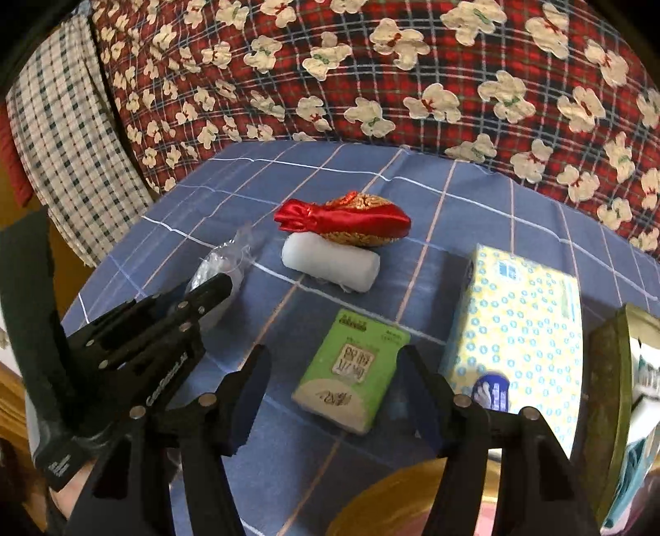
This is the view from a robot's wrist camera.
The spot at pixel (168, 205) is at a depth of 346 mm.
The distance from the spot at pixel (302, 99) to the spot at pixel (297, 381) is 393 mm.
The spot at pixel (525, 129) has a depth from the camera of 208 mm.
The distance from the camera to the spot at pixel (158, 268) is 257 mm.
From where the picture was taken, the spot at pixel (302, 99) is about 323 mm away.
